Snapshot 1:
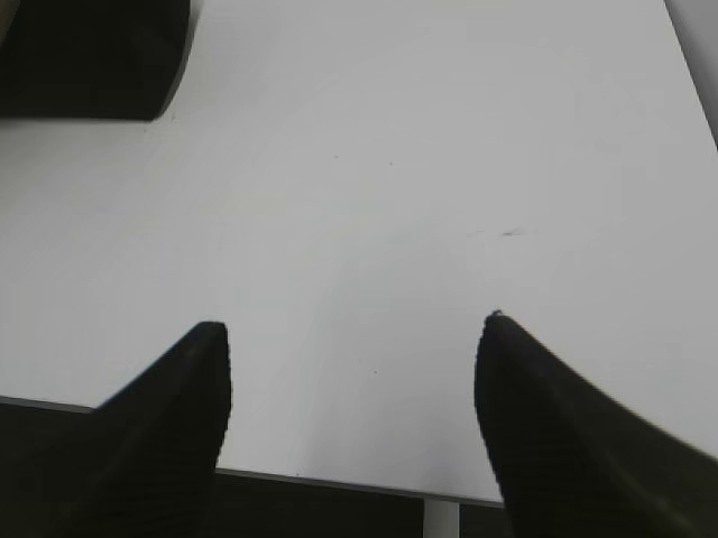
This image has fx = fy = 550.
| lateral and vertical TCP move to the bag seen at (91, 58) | Left by 18.2 cm, then up by 3.4 cm. |
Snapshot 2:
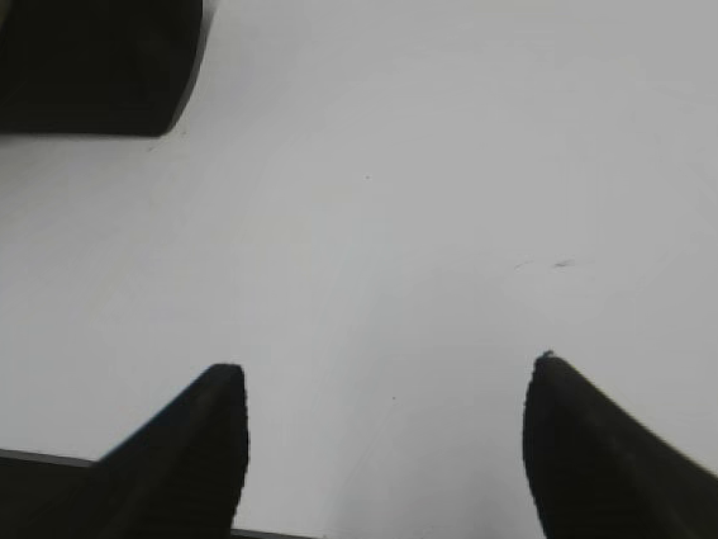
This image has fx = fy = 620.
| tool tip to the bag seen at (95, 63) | 37.1 cm. |
